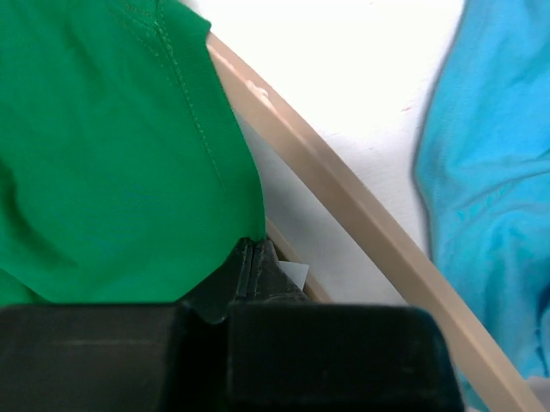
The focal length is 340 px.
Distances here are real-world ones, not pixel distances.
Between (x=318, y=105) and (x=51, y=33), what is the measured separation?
162mm

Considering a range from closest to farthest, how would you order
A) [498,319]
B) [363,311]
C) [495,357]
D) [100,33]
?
1. [363,311]
2. [495,357]
3. [100,33]
4. [498,319]

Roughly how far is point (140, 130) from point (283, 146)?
0.119m

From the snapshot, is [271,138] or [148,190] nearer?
[271,138]

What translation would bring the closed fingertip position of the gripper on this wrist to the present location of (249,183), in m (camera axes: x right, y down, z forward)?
(-0.004, -0.030, 0.023)

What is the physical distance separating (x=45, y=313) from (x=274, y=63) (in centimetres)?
20.8

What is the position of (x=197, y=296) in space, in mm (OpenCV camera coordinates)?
(-18, 22, 84)

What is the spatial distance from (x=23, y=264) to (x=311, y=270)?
0.653 ft

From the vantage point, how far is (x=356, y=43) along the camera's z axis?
20.9cm

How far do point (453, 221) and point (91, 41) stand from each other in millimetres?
236

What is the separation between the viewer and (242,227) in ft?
0.630

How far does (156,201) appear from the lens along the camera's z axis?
21.1 centimetres

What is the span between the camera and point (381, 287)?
242 mm

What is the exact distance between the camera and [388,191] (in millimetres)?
227

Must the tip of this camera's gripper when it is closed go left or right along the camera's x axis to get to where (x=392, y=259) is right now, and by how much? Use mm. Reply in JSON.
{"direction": "right", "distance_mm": 43}

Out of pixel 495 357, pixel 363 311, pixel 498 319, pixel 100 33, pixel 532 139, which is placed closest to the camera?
pixel 363 311

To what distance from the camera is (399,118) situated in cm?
21.7

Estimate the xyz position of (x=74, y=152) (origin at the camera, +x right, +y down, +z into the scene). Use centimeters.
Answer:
(-12.2, -3.6, 21.0)

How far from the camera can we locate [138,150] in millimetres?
200

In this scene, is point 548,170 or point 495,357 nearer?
point 495,357

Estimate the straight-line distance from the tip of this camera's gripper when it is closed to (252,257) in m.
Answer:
0.030

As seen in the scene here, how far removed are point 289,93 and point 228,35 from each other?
5.2 cm

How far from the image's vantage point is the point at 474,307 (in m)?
0.235

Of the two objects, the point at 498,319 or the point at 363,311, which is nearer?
the point at 363,311

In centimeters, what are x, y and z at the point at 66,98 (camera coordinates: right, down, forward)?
(-12.1, -6.6, 19.9)

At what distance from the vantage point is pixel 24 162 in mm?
220

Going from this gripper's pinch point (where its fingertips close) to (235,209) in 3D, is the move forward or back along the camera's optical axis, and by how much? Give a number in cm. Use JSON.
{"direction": "forward", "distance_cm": 4.0}
